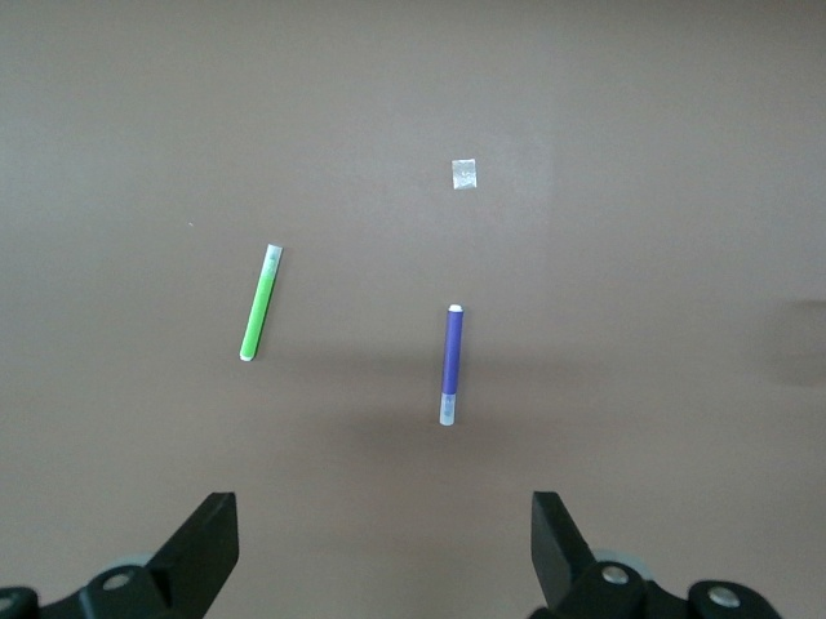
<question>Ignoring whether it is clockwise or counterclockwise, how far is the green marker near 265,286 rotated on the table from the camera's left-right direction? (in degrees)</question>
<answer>74°</answer>
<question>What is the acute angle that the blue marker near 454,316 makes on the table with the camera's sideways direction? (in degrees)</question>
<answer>86°</answer>
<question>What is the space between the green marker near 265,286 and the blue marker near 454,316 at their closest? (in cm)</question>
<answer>18.8 cm</answer>
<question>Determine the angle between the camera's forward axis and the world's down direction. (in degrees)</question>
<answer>7°</answer>
